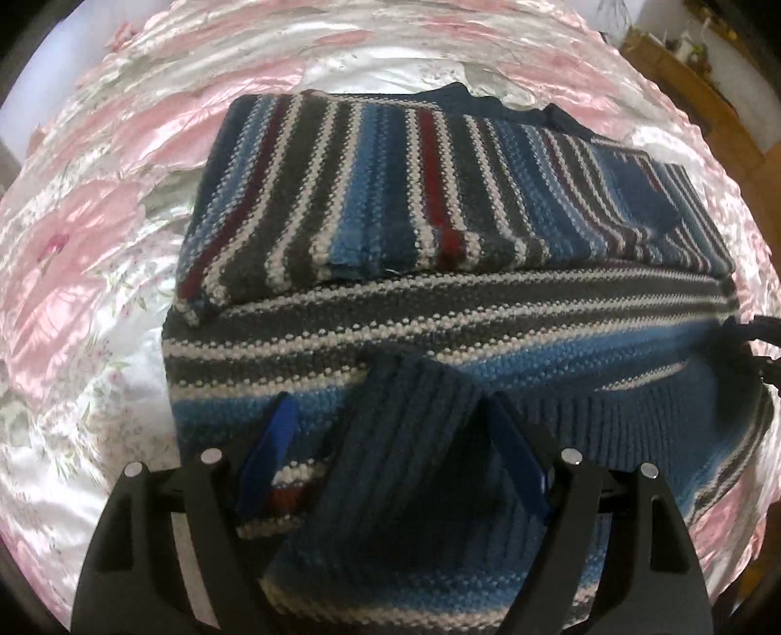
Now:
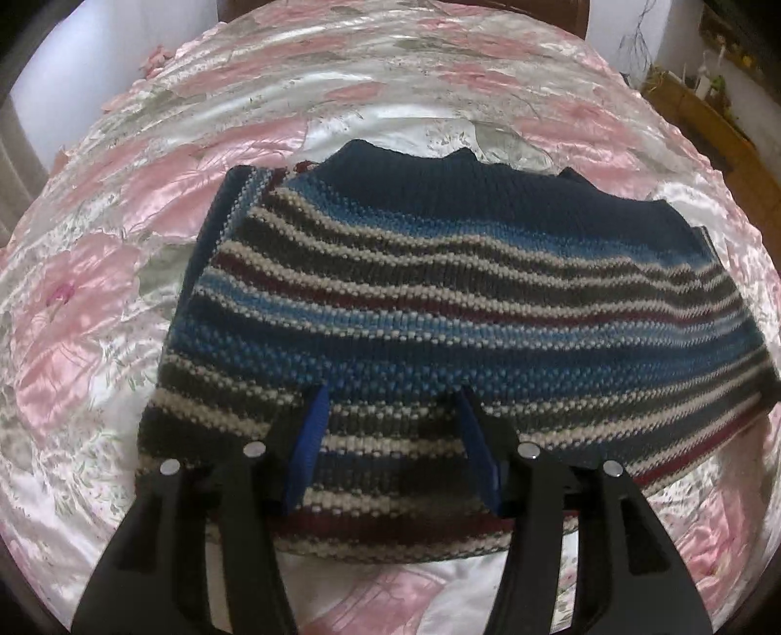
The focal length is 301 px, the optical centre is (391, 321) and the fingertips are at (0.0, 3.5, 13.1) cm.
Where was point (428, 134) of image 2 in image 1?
[421, 70]
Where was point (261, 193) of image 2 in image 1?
[271, 114]
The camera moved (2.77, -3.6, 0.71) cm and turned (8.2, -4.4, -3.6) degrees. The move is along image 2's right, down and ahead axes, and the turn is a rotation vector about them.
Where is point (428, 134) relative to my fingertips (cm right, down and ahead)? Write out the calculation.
Same point in image 1: (421, 70)
Lens distortion: too large to triangulate
Estimated depth ≈ 24.8 cm
Right of the camera ≈ 3.6 cm
Down from the camera ≈ -18.0 cm
From the fingertips = (right, down, depth) − fingertips = (3.6, -18.0, 24.8) − (0.0, 3.5, 13.1) = (3.6, -21.5, 11.7) cm
Between the fingers? no
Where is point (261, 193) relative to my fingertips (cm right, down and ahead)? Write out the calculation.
Same point in image 1: (271, 114)
Lens distortion: too large to triangulate
Estimated depth ≈ 18.3 cm
Right of the camera ≈ -9.0 cm
Down from the camera ≈ -9.0 cm
From the fingertips = (right, down, depth) − fingertips = (-9.0, -9.0, 18.3) − (0.0, 3.5, 13.1) = (-9.0, -12.5, 5.2) cm
Between the fingers? no
